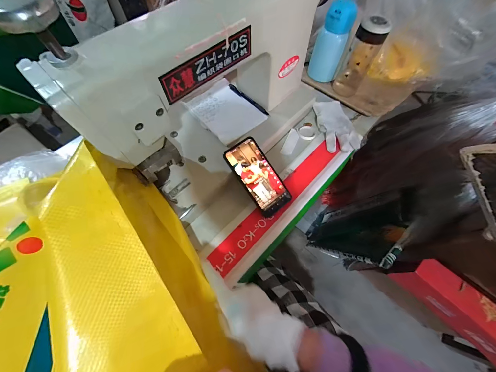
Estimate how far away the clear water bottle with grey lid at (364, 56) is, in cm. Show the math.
Edges: (380, 16), (340, 95)
Real size parallel to the image plane ≈ 22.2 cm
Size in the image = √((380 − 340)² + (95 − 16)²) = 89 px
Focal length ≈ 210 px
Depth = focal length × real size ÷ size in the image = 210 × 22.2 ÷ 89 = 52.4 cm
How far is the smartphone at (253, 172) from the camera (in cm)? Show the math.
Edges: (235, 144), (280, 208)
Real size parallel to the image plane ≈ 16.7 cm
Size in the image = √((280 − 235)² + (208 − 144)²) = 78 px
Depth = focal length × real size ÷ size in the image = 210 × 16.7 ÷ 78 = 45.0 cm
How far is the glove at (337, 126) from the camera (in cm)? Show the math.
Edges: (328, 101), (348, 152)
Real size parallel to the image plane ≈ 14.1 cm
Size in the image = √((348 − 328)² + (152 − 101)²) = 55 px
Depth = focal length × real size ÷ size in the image = 210 × 14.1 ÷ 55 = 53.8 cm
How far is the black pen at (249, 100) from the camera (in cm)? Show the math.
Edges: (228, 84), (268, 115)
Real size parallel to the image plane ≈ 12.7 cm
Size in the image = √((268 − 228)² + (115 − 84)²) = 51 px
Depth = focal length × real size ÷ size in the image = 210 × 12.7 ÷ 51 = 52.3 cm
